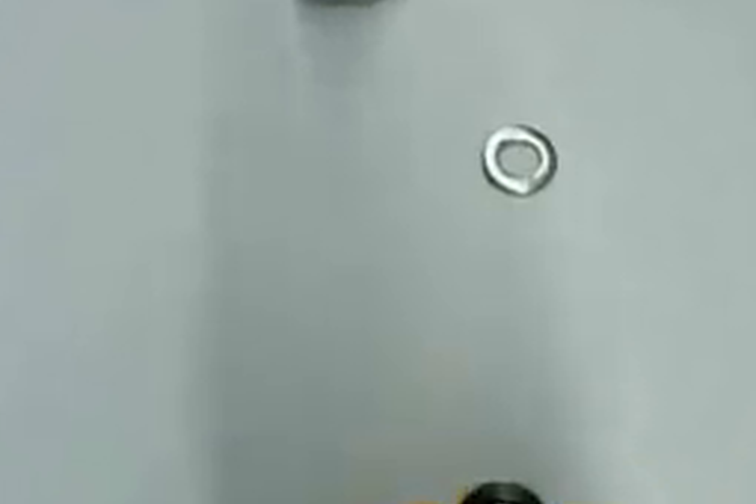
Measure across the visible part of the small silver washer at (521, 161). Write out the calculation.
Actual span: about 2.0 cm
Endpoints: (481, 161), (555, 161)
Span in pixels = 555 - 481 = 74 px
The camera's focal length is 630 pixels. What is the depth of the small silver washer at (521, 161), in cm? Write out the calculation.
Distance = focal length * actual span / span in pixels = 630 * 2.0 / 74 = 17.0 cm
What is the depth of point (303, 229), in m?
0.163
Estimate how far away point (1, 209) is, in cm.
16.2
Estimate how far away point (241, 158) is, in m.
0.170
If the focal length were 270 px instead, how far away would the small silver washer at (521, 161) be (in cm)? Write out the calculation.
Distance = focal length * actual span / span in pixels = 270 * 2.0 / 74 = 7.3 cm
